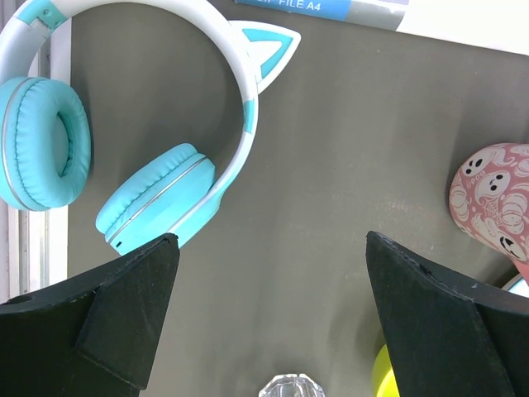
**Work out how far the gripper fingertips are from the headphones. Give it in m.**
approximately 0.083 m

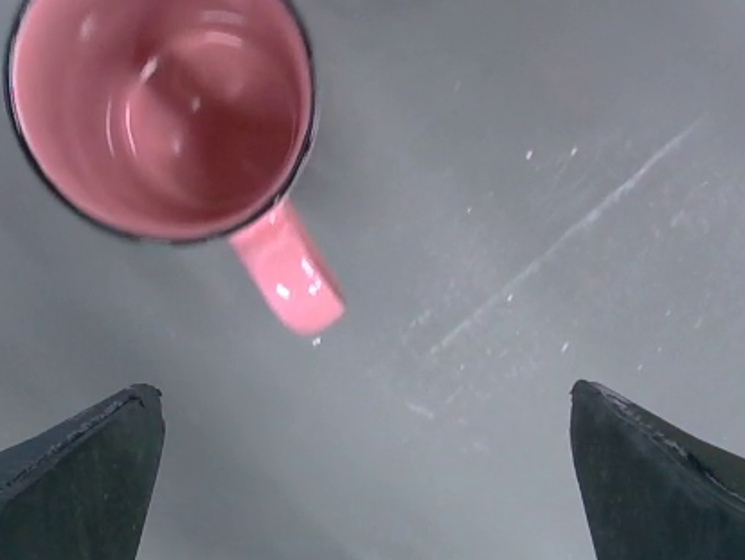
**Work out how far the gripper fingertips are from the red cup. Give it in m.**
approximately 0.206 m

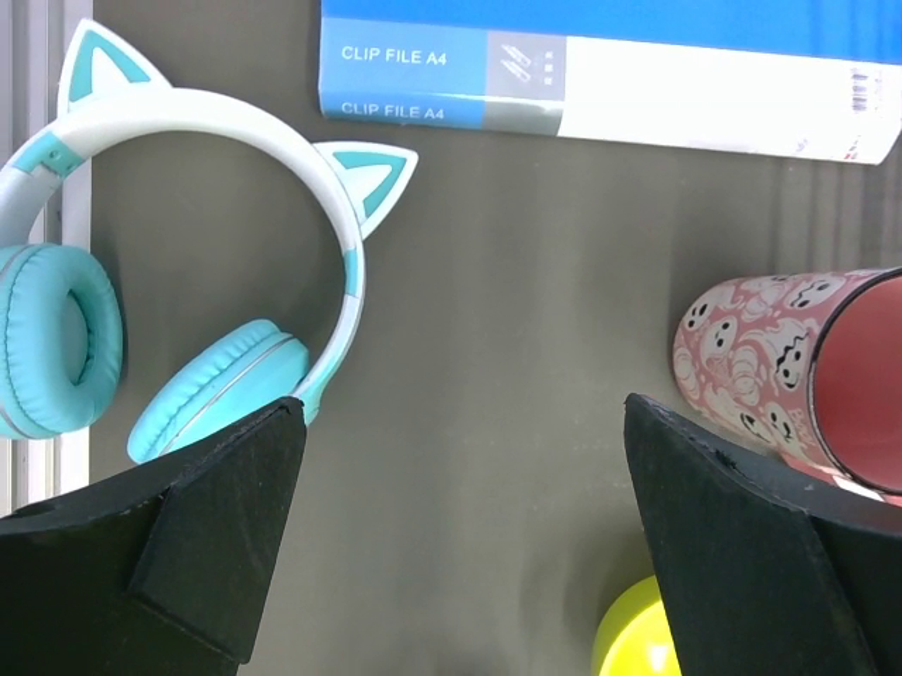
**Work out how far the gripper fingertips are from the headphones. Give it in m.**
approximately 0.203 m

